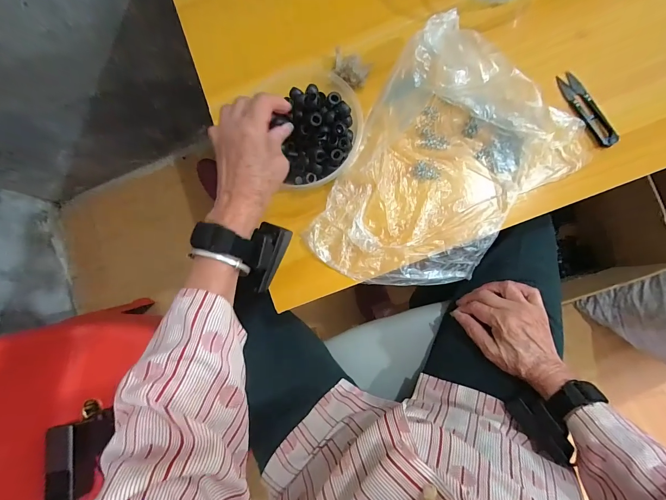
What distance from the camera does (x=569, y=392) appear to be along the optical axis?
0.34m

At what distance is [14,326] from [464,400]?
1071 mm

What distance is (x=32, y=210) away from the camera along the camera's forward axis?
37.38 inches

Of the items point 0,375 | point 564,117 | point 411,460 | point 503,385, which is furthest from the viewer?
point 0,375

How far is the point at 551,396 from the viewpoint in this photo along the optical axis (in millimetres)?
347

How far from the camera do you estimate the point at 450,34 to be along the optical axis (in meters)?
0.35

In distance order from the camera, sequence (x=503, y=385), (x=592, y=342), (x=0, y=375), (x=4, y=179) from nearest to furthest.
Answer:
(x=503, y=385), (x=0, y=375), (x=592, y=342), (x=4, y=179)

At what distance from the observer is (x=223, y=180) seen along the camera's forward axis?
30.1 centimetres

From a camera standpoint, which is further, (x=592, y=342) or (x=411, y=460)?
(x=592, y=342)

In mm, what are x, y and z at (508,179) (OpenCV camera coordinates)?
(208, -84, 372)

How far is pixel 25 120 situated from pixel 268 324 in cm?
81.3

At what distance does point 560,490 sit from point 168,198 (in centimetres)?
108.6

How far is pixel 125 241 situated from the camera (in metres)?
1.01

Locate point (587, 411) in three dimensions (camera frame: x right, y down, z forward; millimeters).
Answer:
(262, 166, 322)

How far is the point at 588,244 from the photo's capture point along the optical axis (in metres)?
0.74

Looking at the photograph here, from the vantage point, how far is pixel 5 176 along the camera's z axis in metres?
0.90

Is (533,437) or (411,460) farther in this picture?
(533,437)

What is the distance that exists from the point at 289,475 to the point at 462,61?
0.53 m

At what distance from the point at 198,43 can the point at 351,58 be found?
23.1cm

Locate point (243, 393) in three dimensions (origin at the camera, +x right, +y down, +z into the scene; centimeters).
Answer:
(-8.0, 12.8, 27.9)

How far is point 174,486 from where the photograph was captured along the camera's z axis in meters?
0.21

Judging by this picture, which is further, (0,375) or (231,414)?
(0,375)

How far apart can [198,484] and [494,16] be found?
1.921ft
